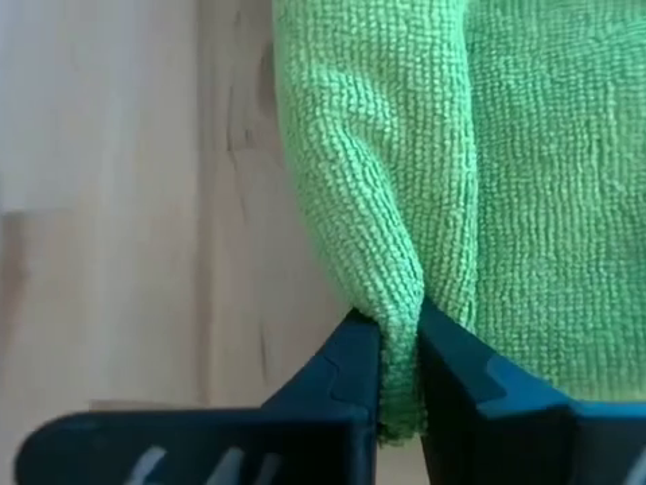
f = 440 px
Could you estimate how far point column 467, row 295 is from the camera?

It's about 10.4 centimetres away.

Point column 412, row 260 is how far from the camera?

9.8 centimetres.

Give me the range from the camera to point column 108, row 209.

Approximately 15.3 centimetres.

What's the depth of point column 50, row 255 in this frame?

About 15.9 centimetres.

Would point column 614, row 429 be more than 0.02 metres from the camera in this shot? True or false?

true

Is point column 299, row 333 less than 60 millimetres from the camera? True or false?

false

